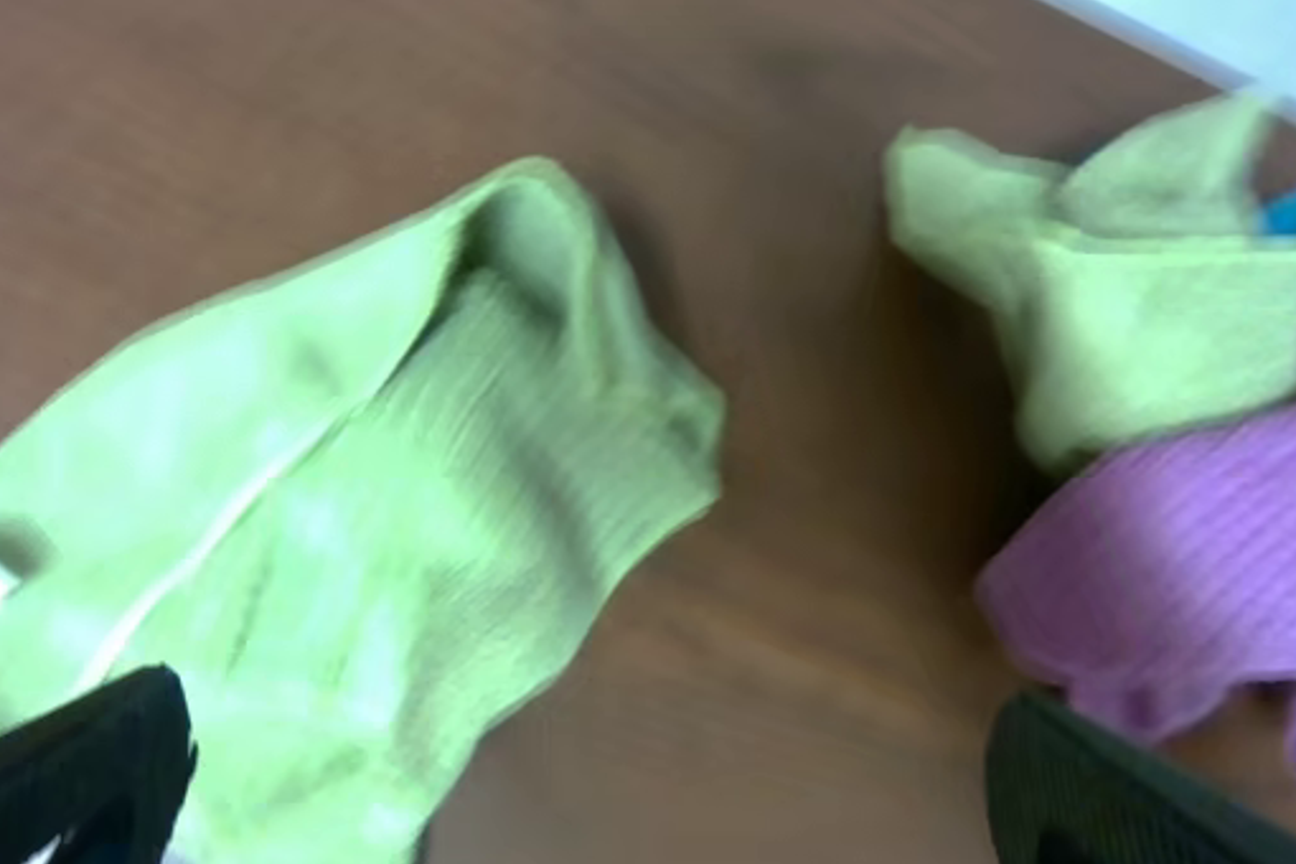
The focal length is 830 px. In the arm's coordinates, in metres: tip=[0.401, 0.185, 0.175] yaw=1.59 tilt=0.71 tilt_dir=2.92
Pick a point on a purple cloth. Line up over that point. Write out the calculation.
Purple cloth: pixel (1198, 575)
Where the gripper would land: (474, 691)
Error right in the picture ≈ 0.231 m
Error up in the picture ≈ 0.038 m
Picture right, in the arm's axes = (cos(yaw), sin(yaw)) = (cos(1.59), sin(1.59)) = (-0.019, 1.000)
Picture up, in the arm's axes = (-sin(yaw), cos(yaw)) = (-1.000, -0.019)
Move = error right * picture right + error up * picture up = 0.231 * (-0.019, 1.000) + 0.038 * (-1.000, -0.019) = (-0.042, 0.230) m
Goal = tip + move = (0.401, 0.185) + (-0.042, 0.230) = (0.359, 0.415) m
Length of the move = sqrt((-0.042)^2 + 0.230^2) = 0.234 m
Lined up before moving (within 0.02 m)? 0.234 >= 0.02, so no
